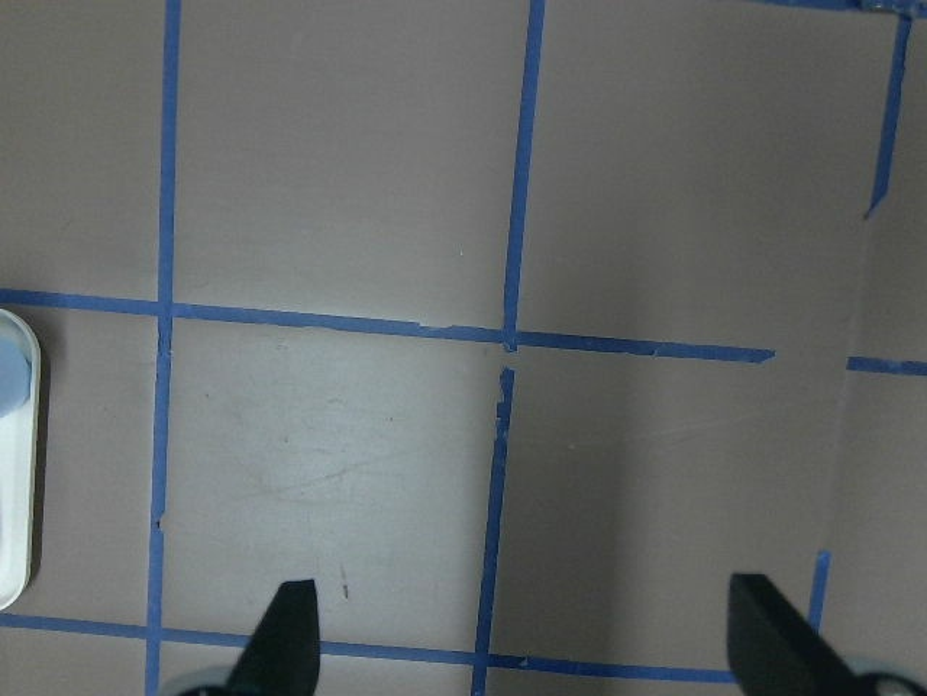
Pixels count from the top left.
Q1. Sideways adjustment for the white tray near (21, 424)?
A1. left: 32.4 centimeters

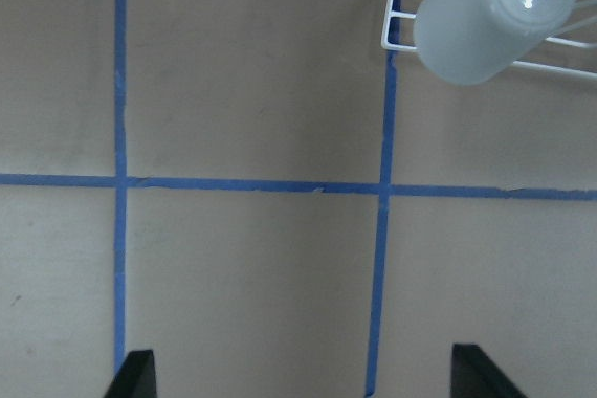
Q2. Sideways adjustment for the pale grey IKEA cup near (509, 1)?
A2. right: 12.3 centimeters

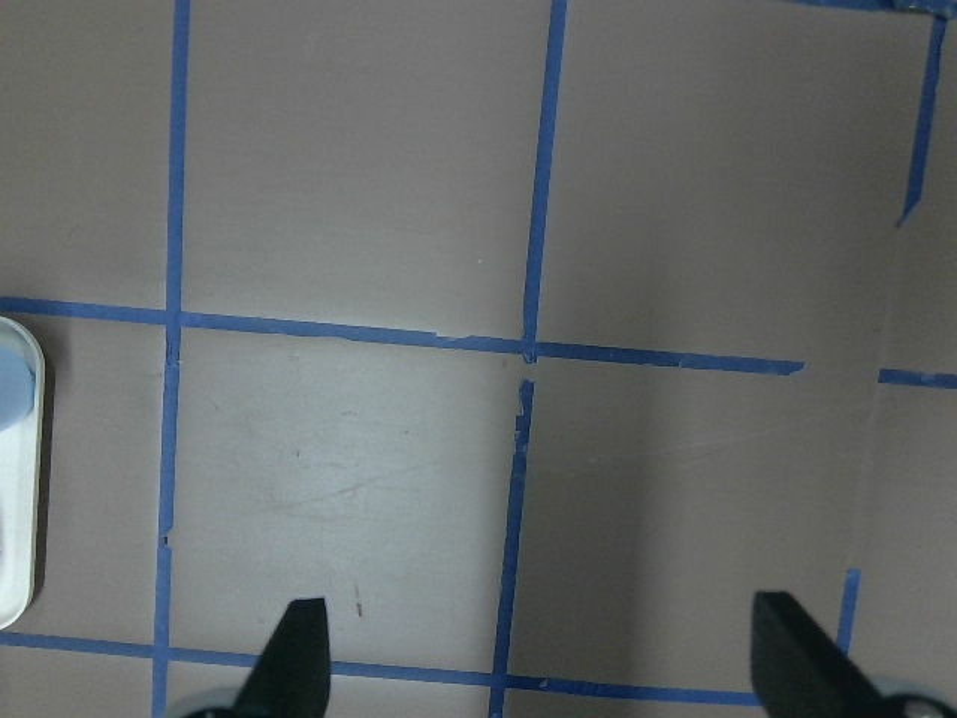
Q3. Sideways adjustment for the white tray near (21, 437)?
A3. left: 32.5 centimeters

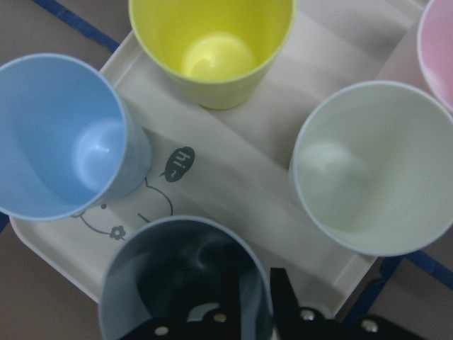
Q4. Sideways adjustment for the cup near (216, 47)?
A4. left: 2.2 centimeters

